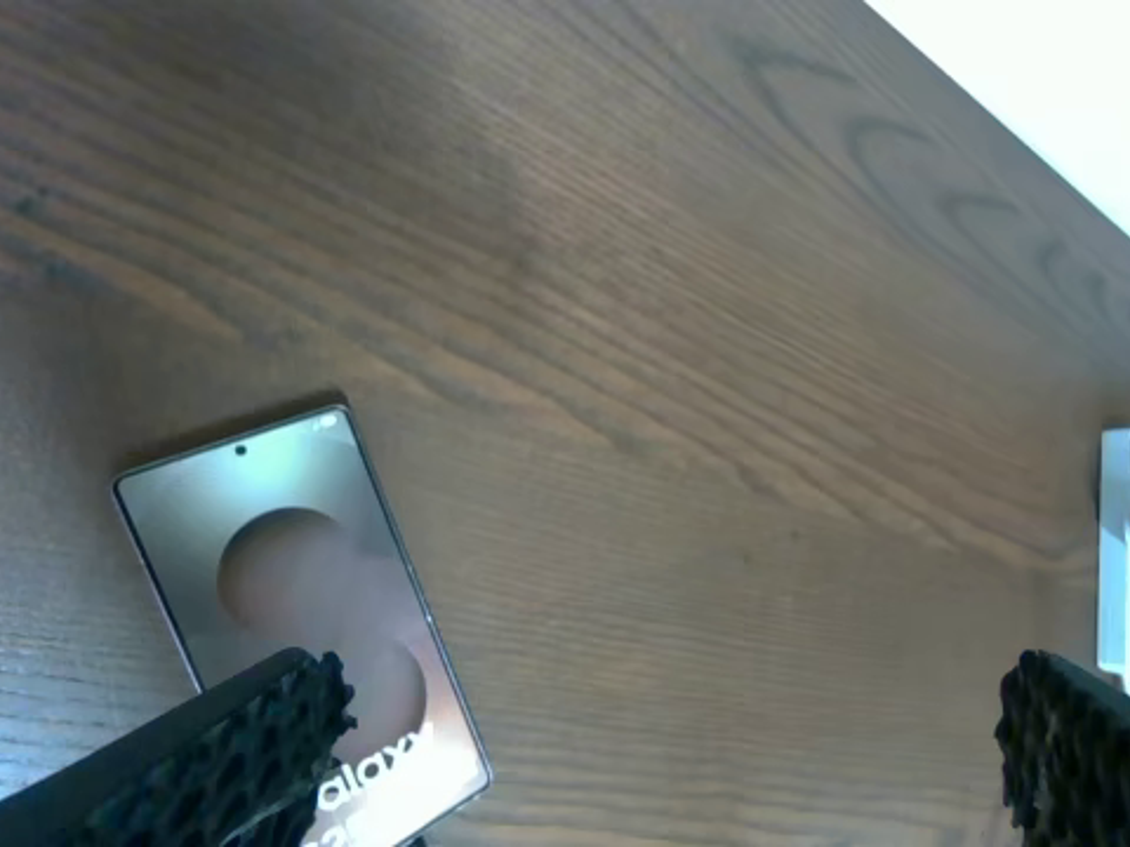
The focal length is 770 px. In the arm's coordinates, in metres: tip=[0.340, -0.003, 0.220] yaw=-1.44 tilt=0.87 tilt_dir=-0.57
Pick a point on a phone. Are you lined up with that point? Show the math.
Phone: at (257, 516)
Going straight down, the gripper lands at: (286, 597)
Gap right in the image ≈ -0.012 m
Gap up in the image ≈ 0.029 m
Image right, in the arm's axes = (cos(yaw), sin(yaw)) = (cos(-1.44), sin(-1.44)) = (0.130, -0.991)
Image up, in the arm's axes = (-sin(yaw), cos(yaw)) = (0.991, 0.130)
Move = gap right × image right + gap up × image up = -0.012 × (0.130, -0.991) + 0.029 × (0.991, 0.130) = (0.027, 0.016) m
Target = tip + move = (0.340, -0.003) + (0.027, 0.016) = (0.367, 0.013) m
Length of the move = √(0.027² + 0.016²) = 0.031 m
Lined up (within 0.02 m)? 0.031 ≥ 0.02, so no
